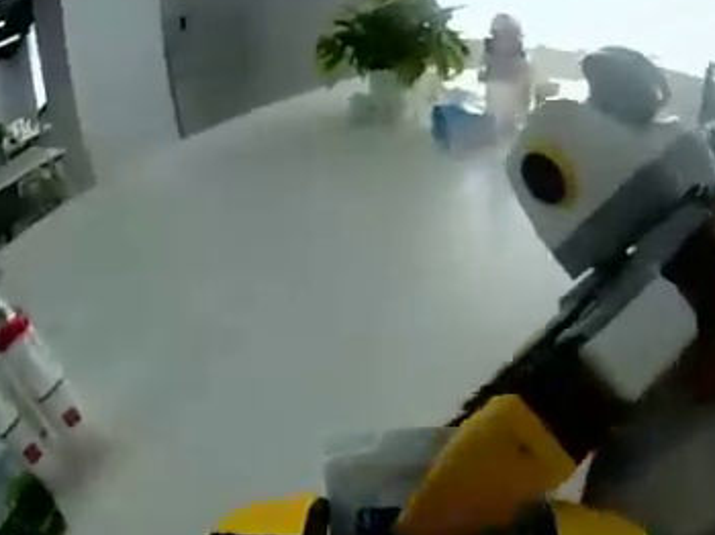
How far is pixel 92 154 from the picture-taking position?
215.3 centimetres

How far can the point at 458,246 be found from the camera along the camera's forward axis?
1.609ft

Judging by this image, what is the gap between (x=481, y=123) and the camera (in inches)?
32.26

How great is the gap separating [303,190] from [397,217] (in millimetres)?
189

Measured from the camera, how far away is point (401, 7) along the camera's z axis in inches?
35.79

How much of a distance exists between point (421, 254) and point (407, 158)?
334mm

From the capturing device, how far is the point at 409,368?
0.343 metres

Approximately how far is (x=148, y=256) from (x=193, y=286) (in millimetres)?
147

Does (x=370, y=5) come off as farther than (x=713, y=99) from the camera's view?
No

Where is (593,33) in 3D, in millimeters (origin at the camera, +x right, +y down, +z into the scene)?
(1063, -1168, 1634)

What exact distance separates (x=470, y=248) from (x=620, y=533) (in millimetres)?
427

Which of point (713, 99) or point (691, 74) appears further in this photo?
point (691, 74)

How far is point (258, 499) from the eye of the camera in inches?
10.19

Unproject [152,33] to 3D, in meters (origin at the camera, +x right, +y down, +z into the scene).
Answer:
(-1.324, -1.440, 2.175)

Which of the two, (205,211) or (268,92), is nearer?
(205,211)

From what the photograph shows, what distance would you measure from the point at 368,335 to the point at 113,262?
43.8cm

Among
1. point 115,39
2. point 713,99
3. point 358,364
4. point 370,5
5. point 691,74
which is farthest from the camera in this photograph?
point 115,39

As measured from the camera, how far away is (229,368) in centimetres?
36.9

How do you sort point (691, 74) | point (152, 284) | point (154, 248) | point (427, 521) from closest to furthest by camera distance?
1. point (427, 521)
2. point (152, 284)
3. point (154, 248)
4. point (691, 74)

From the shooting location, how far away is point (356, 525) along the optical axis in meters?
0.103

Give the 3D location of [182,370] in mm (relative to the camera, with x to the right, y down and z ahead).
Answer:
(-166, 91, 374)

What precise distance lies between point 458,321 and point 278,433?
7.37 inches

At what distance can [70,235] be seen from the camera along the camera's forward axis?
2.352ft
